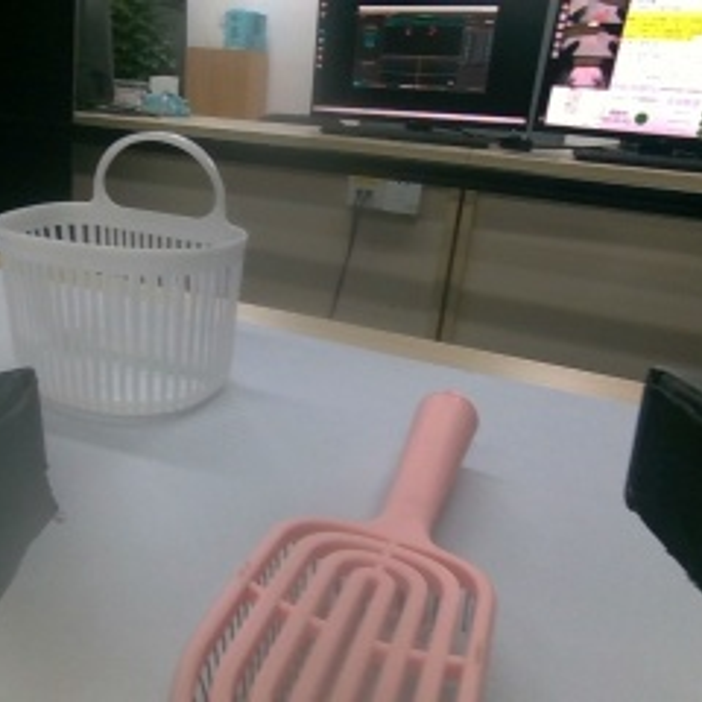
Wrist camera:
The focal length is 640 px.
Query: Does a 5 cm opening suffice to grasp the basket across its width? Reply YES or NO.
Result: NO
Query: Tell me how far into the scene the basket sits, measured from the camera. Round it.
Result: The basket sits about 30 cm away.
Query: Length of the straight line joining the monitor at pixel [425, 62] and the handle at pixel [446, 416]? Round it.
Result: About 163 cm apart.
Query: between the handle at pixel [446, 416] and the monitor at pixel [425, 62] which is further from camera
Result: The monitor, it's more distant.
